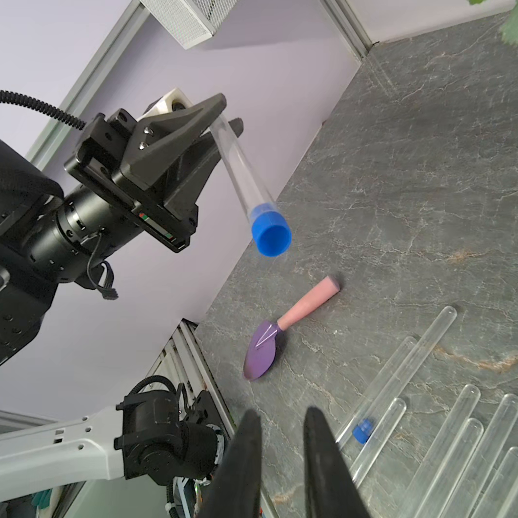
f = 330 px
Q: Estimate the sideways and vertical offset of the blue stopper at [271, 232] from the gripper's line of sight. Answer in cm.
A: left by 0.4 centimeters, up by 3.4 centimeters
Q: Are your fingers closer to the test tube at [391, 417] or the purple scoop at [262, 352]?
A: the test tube
Q: In the direction the fingers point, how far is the blue stopper at [271, 232] ahead of the jaws in cm?
A: 5.4 centimeters
